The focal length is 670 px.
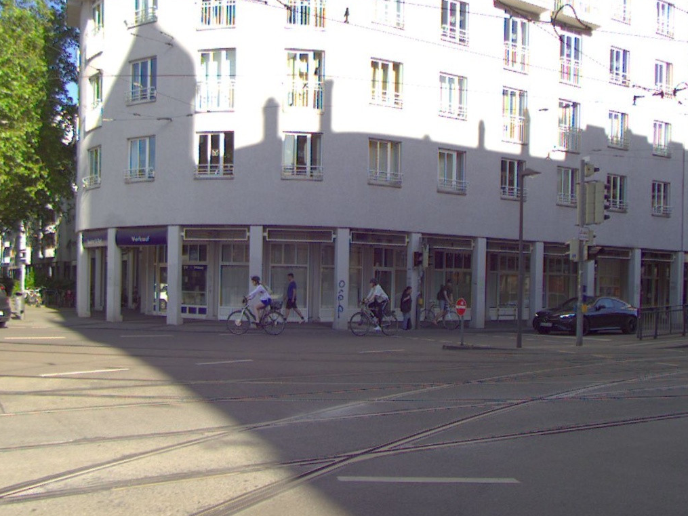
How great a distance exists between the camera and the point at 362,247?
2742 centimetres

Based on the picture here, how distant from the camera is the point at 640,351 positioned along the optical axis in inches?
595

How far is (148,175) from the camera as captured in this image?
2362cm

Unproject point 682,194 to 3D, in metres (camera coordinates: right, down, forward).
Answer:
(16.60, -2.99, 34.64)

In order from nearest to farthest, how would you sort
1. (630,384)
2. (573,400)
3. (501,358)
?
1. (573,400)
2. (630,384)
3. (501,358)

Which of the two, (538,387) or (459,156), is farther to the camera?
(459,156)

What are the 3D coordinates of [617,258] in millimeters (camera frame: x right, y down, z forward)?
(14321, 29, 36643)

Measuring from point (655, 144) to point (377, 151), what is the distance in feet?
54.1

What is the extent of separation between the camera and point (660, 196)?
34088 mm

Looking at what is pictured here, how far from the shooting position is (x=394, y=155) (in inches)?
985

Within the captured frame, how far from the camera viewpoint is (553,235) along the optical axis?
96.1ft

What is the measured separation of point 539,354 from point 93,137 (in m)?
19.4

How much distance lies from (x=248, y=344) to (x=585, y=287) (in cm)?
2115

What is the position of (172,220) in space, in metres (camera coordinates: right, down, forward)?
(-6.08, -1.26, 23.20)

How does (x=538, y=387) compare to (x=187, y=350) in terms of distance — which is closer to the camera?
(x=538, y=387)

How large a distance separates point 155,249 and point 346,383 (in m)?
21.4

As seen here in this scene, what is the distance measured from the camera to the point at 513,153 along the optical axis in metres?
28.1

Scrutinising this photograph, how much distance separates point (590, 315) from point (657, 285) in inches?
620

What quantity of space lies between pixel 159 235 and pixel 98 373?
16.1 metres

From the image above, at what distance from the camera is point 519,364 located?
1146 cm

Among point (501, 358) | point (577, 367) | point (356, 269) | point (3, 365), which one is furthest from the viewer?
point (356, 269)

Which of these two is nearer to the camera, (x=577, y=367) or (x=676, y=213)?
(x=577, y=367)

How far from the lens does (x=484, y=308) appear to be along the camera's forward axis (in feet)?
102
